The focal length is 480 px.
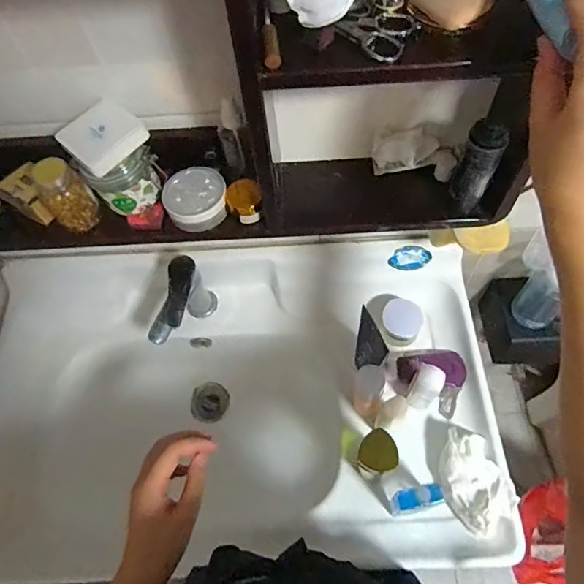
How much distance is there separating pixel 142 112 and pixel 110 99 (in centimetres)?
3.6

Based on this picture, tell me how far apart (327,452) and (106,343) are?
43.6 centimetres

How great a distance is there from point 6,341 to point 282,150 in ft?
1.98

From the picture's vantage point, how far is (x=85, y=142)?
1.626 feet

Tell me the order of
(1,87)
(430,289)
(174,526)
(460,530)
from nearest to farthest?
(174,526), (1,87), (460,530), (430,289)

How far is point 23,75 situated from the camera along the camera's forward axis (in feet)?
1.75

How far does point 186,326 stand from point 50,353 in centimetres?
23.8

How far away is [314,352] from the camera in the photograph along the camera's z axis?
85.3 cm

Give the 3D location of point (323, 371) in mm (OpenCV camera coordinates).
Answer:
(54, 132, 833)

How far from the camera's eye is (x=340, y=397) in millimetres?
803

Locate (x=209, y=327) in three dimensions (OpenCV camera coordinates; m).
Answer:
(-0.150, 0.060, 0.888)

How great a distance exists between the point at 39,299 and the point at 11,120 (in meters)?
0.38

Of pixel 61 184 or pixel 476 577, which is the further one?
pixel 476 577

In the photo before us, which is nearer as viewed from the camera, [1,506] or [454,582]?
[1,506]

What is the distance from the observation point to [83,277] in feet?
2.86

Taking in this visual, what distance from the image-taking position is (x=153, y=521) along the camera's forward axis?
47.4 centimetres

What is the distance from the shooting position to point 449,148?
0.56m

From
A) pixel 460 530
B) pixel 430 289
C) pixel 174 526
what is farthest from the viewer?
pixel 430 289

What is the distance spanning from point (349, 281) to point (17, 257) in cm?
57.5

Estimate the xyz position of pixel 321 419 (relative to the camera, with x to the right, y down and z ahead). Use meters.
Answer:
(0.049, 0.205, 0.810)

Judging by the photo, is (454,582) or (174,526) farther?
(454,582)

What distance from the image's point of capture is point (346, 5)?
13.35 inches

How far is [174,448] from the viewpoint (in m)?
0.50
